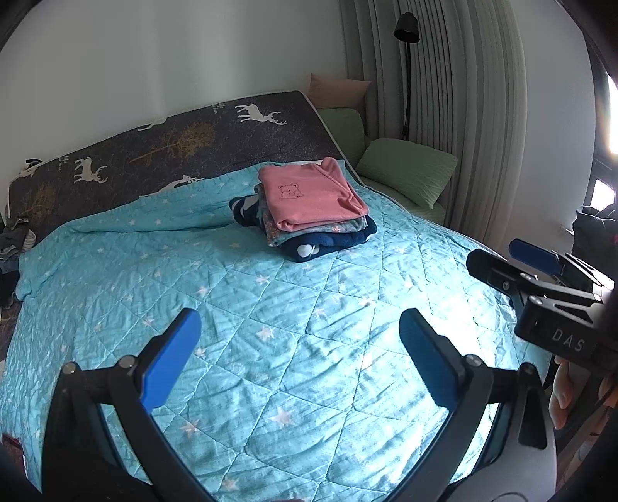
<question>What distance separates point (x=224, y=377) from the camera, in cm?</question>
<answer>25.6</answer>
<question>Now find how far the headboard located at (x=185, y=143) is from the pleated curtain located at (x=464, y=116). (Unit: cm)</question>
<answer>133.4</answer>
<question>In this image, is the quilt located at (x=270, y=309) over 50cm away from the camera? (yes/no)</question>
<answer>no</answer>
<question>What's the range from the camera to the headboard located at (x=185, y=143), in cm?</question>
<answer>96.9</answer>
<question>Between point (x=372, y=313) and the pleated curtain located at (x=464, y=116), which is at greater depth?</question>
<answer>pleated curtain located at (x=464, y=116)</answer>
